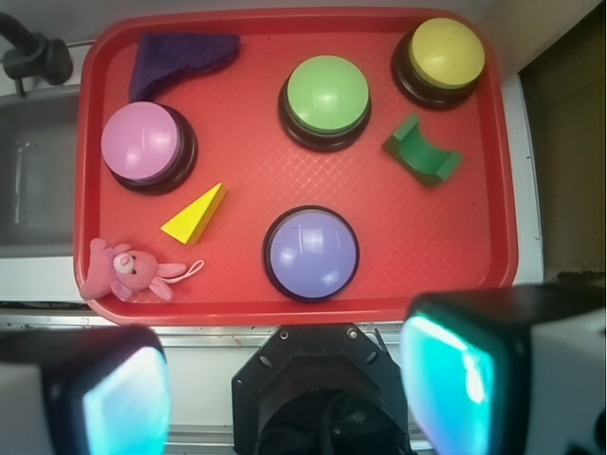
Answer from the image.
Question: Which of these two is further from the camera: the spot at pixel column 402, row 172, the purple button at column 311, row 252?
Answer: the spot at pixel column 402, row 172

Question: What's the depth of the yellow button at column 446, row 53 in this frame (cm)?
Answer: 28.8 centimetres

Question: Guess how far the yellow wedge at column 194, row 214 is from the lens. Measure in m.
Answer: 0.292 metres

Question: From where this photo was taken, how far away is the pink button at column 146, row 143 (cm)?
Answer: 28.6 centimetres

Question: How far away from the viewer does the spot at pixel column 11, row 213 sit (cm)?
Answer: 32.6 centimetres

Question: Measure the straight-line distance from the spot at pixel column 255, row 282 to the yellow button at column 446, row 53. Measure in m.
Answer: 0.292 metres

